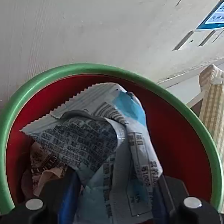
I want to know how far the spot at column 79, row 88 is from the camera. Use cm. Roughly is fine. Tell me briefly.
In camera coordinates, the spot at column 79, row 88 has a depth of 28 centimetres.
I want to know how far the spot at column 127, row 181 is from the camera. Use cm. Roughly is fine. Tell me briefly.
In camera coordinates, the spot at column 127, row 181 has a depth of 10 centimetres.
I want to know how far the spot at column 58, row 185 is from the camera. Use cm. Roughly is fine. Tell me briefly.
In camera coordinates, the spot at column 58, row 185 has a depth of 9 centimetres.
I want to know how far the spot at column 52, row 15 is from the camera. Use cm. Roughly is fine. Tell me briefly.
In camera coordinates, the spot at column 52, row 15 has a depth of 27 centimetres.
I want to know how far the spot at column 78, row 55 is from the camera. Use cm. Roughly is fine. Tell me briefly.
In camera coordinates, the spot at column 78, row 55 has a depth of 40 centimetres.
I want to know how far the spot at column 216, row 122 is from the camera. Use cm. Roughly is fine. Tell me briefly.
In camera coordinates, the spot at column 216, row 122 has a depth of 35 centimetres.
